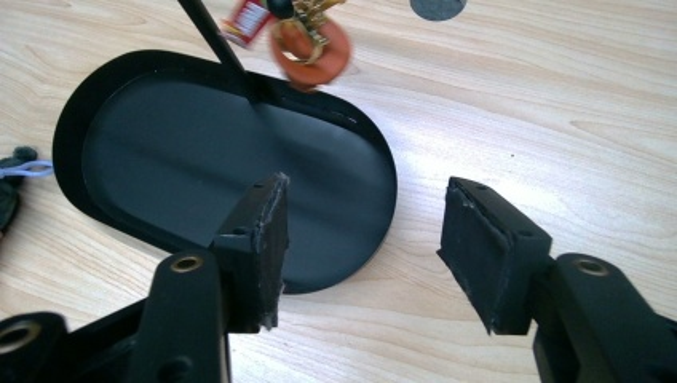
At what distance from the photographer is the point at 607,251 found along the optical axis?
24.0 cm

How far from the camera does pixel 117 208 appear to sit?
301mm

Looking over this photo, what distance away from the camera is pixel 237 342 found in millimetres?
262

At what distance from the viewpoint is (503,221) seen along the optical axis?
7.8 cm

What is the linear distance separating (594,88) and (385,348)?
255 mm

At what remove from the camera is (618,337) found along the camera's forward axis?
0.052 meters

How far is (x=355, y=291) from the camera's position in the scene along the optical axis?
0.258 m

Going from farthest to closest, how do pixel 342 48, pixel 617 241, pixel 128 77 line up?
pixel 128 77 → pixel 617 241 → pixel 342 48

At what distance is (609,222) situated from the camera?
244 mm

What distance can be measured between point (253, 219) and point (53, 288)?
1.049 feet

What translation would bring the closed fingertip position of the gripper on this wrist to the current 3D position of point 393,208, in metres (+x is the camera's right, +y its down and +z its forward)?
(0.033, 0.006, 0.146)

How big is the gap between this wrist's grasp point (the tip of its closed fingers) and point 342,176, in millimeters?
168

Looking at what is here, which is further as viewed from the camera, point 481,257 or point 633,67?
point 633,67

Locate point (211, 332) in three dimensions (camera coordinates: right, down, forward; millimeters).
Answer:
(-19, 22, 53)

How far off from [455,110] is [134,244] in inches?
11.41

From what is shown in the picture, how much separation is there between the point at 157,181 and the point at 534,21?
349 millimetres

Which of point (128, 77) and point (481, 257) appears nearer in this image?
point (481, 257)

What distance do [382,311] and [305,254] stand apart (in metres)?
0.071

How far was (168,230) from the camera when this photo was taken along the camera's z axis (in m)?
0.289

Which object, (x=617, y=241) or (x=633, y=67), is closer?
(x=617, y=241)

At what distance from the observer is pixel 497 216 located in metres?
0.080

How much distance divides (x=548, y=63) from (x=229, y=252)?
12.05 inches

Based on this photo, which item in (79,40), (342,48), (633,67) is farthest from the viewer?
(79,40)

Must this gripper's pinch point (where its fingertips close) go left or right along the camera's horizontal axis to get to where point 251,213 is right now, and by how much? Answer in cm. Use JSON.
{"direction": "left", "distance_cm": 2.9}

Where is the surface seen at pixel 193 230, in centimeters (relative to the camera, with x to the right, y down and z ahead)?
(-11.9, 3.3, 28.6)

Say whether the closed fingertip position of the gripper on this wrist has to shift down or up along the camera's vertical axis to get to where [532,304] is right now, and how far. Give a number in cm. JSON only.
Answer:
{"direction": "down", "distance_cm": 1.8}

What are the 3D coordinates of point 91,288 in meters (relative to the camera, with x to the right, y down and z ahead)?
(-0.207, 0.081, 0.289)
